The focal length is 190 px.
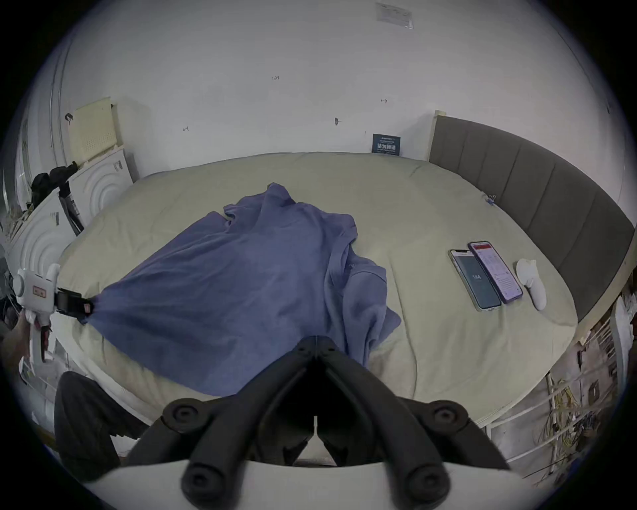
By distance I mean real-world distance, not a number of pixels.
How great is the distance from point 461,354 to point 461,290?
117 mm

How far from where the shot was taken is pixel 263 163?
2.626 feet

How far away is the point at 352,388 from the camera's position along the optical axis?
0.201 ft

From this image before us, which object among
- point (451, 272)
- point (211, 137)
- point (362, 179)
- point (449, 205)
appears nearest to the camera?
point (451, 272)

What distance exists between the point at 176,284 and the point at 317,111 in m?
1.085

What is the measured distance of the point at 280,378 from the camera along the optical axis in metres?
0.067

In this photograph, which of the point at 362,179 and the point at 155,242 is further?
the point at 362,179

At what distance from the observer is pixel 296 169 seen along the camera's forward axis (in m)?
0.692

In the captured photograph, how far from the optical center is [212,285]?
24.2 centimetres

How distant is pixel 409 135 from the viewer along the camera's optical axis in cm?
92.6

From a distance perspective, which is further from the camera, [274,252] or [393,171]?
[393,171]

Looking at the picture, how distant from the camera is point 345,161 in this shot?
2.607ft

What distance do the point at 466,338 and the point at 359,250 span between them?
0.758 ft

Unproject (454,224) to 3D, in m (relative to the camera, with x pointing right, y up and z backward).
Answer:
(0.342, 0.078, -0.393)

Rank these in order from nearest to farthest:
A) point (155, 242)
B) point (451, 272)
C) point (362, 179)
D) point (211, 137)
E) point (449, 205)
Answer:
point (451, 272) → point (155, 242) → point (449, 205) → point (362, 179) → point (211, 137)

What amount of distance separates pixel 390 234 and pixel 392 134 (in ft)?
3.094

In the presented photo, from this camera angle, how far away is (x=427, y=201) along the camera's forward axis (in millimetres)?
477

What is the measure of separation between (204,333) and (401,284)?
0.284 metres

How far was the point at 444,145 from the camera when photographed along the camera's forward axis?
74.4 cm

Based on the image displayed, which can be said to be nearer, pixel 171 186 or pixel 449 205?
pixel 449 205

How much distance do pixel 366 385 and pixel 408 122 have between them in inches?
50.62

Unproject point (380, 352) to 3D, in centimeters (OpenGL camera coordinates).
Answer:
(7.5, -11.8, -20.1)

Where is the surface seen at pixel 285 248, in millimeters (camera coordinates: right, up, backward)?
(-53, 11, -302)
